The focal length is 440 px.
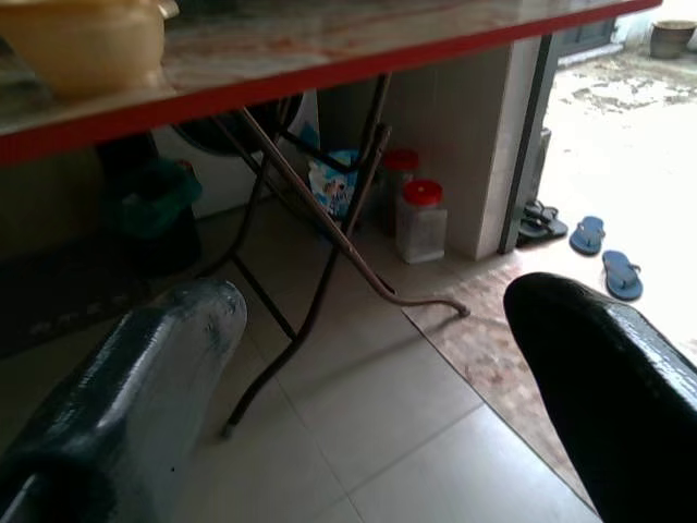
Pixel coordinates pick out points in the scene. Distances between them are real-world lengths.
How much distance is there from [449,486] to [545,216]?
931 mm

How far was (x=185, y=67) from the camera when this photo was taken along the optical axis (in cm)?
38.2

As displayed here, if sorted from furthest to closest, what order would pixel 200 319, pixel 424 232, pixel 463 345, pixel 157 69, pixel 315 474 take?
pixel 424 232 > pixel 463 345 > pixel 315 474 > pixel 157 69 > pixel 200 319

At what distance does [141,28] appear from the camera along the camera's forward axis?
1.059ft

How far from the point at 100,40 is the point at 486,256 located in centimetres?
115.4

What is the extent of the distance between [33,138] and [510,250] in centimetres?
121.4

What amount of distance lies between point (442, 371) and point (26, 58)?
0.885 metres

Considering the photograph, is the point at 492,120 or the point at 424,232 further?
the point at 424,232

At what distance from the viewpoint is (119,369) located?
0.060 m

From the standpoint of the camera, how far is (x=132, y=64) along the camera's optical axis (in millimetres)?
331

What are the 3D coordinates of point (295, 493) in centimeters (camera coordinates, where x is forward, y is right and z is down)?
(79.7, -9.0, 43.1)

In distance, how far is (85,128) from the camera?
0.988 ft

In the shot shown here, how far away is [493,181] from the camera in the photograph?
1.118 metres

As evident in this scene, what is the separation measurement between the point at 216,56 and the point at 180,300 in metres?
0.391

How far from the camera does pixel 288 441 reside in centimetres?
86.4

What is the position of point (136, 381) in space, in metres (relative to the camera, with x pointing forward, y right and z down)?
(0.059, -0.028, 0.017)

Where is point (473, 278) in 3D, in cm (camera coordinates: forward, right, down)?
(121.5, 35.1, 6.5)

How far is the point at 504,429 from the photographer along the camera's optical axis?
862 millimetres

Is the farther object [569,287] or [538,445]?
[538,445]

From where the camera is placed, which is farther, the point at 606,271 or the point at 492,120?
the point at 606,271

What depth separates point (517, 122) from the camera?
106.2 cm

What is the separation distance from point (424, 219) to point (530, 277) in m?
1.102

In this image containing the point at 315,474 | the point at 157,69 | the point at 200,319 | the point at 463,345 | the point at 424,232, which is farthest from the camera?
the point at 424,232
